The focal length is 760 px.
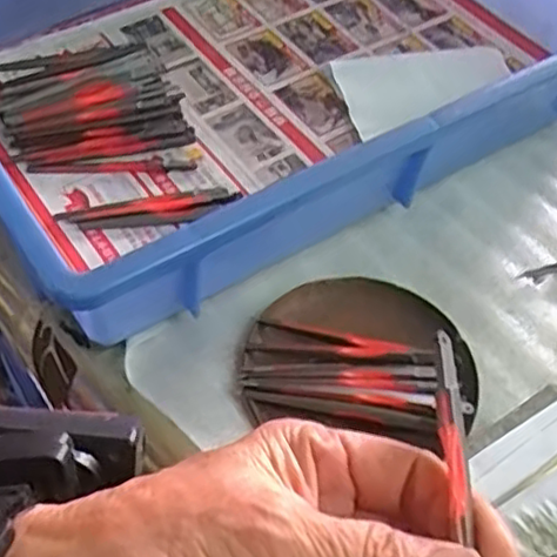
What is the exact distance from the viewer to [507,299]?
0.433m

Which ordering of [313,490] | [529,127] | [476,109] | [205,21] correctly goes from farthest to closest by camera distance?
[205,21] → [529,127] → [476,109] → [313,490]

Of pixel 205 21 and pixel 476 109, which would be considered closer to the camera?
pixel 476 109

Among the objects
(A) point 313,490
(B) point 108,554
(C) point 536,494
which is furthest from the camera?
(C) point 536,494

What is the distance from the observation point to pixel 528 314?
1.404 ft

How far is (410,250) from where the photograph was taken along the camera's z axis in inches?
17.71

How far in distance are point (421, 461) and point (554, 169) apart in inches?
12.93

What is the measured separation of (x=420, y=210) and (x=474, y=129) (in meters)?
0.058

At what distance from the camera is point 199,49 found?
54.1 cm

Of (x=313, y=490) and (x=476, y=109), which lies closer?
(x=313, y=490)

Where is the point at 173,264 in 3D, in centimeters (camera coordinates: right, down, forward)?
(-4.8, -0.6, 34.5)

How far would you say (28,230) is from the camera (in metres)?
0.336

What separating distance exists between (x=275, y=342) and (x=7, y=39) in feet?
0.994

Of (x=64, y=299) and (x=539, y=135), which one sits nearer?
(x=64, y=299)

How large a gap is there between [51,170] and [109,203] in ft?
0.154

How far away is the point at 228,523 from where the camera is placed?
0.630 feet

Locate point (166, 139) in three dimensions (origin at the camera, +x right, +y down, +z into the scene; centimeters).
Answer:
(-7.1, -8.8, 48.1)

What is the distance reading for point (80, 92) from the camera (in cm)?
47.6

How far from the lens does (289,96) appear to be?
1.711 ft

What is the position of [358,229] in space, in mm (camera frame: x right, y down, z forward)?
(48, -29, 456)

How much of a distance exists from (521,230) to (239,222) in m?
0.198

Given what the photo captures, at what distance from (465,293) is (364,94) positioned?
15.6cm

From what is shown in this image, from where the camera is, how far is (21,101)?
478 mm
